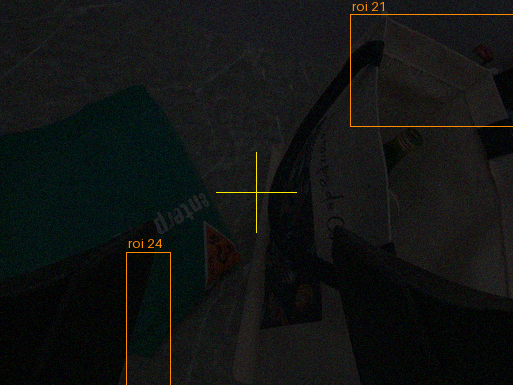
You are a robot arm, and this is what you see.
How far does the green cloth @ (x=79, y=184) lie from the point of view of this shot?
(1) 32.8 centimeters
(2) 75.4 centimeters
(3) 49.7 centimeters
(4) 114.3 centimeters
1
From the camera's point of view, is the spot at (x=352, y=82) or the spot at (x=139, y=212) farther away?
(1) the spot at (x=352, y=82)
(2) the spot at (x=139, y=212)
2
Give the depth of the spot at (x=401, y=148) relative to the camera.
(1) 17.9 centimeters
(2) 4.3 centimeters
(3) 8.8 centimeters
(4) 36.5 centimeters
4
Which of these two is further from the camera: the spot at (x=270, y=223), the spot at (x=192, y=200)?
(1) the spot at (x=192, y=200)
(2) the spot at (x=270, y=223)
1
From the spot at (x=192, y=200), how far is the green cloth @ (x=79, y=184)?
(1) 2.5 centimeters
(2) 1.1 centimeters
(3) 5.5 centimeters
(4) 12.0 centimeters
4
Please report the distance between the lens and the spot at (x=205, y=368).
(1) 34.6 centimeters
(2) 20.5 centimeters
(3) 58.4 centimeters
1
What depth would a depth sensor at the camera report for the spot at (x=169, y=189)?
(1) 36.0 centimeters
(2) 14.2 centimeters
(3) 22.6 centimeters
1
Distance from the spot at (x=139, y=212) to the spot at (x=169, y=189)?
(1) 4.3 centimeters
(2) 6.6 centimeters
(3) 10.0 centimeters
1
